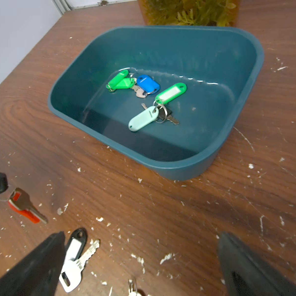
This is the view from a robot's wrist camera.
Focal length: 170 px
Operator: To get the tool pointing straight at the pale tag at (143, 118), which way do I go and by how much? Roughly is fine.
Robot: 12mm right / 15mm up
Operator: The black-tagged key at (76, 252): offset from the fingertips, in the hand frame? Roughly is fine.
Robot: 67mm left / 99mm down / 58mm forward
Operator: For the fingertips to meet the blue tag at (148, 83), what sideways, vertical and forward/back shift is required? Roughly is fine.
Robot: 22mm right / 55mm up / 223mm forward
Operator: Work out how far the gripper fingertips are from the dark-teal storage box at (172, 169). Roughly is fine.
Robot: 61mm
Operator: How far forward, along the gripper's axis, is the pale tag at (143, 118) from the tips of the jaws? Roughly is fine.
Robot: 172mm
